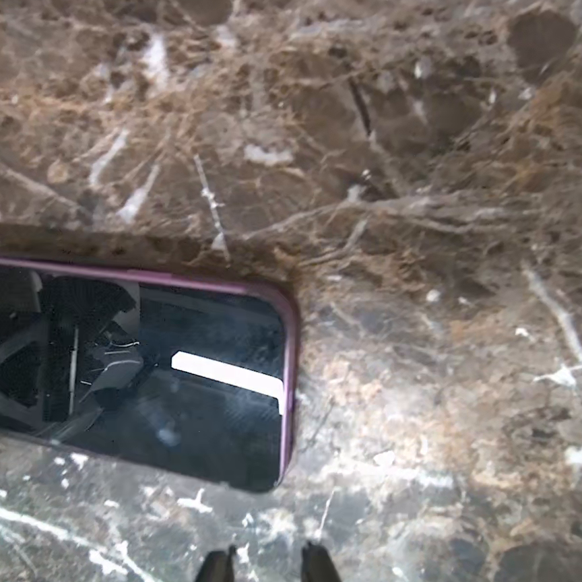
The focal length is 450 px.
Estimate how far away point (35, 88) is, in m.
0.161
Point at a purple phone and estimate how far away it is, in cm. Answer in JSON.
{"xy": [130, 364], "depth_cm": 16.9}
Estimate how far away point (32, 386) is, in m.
0.182
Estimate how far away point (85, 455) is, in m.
0.198
